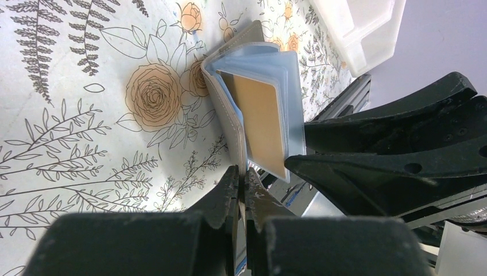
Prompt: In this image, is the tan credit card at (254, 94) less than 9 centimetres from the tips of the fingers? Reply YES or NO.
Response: YES

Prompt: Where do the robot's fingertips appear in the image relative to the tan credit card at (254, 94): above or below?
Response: below

